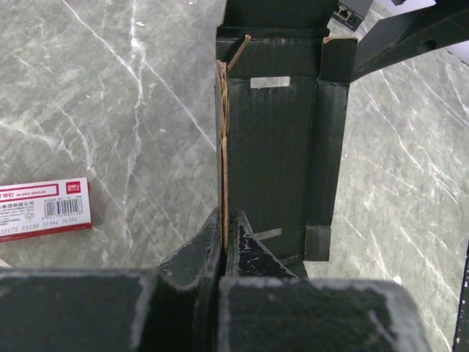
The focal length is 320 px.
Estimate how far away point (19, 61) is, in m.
0.289
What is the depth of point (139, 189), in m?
0.274
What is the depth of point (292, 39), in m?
0.204
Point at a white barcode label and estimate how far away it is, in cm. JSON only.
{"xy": [67, 207], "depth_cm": 23.6}
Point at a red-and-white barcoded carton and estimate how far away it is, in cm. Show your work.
Position in the image: (40, 208)
Endpoints: (32, 183), (38, 236)
Size in pixels = sqrt((38 - 32)^2 + (236 - 183)^2) = 53 px
True size ≈ 4.0 cm
Distance = focal length * true size / size in pixels = 320 * 4.0 / 53 = 24.2 cm
